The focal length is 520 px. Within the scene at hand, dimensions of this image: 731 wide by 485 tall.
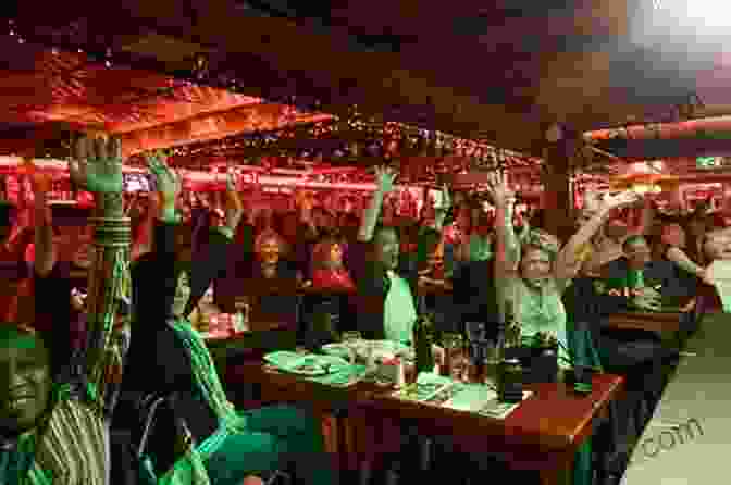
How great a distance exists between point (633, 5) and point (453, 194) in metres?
11.8

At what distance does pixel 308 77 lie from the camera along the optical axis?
102 inches

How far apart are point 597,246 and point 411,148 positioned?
4.20 m

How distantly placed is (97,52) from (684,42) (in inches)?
122

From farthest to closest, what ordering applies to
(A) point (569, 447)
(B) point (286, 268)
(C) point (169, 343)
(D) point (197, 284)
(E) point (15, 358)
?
1. (B) point (286, 268)
2. (D) point (197, 284)
3. (C) point (169, 343)
4. (A) point (569, 447)
5. (E) point (15, 358)

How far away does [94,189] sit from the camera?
127 centimetres

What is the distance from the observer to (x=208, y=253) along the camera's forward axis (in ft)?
9.82

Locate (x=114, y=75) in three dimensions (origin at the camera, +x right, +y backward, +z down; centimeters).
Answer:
(-206, -424, -137)

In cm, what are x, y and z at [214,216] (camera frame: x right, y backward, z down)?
(-131, -447, -22)

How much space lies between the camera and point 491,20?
262 centimetres

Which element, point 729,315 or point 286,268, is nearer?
point 729,315

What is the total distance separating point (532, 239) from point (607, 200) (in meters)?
0.48

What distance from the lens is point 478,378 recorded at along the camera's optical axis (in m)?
2.38

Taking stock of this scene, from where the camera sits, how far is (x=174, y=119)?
609cm

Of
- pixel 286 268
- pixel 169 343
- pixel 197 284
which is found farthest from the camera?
pixel 286 268

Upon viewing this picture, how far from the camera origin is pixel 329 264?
5297mm

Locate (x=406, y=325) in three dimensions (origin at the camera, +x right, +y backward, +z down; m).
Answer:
(0.26, -3.24, 0.52)

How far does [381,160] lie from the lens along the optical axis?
9.40 meters

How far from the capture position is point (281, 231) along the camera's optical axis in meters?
8.29

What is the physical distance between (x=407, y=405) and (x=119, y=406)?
3.78ft

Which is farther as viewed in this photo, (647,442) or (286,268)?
(286,268)

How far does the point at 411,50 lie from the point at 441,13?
1.60ft
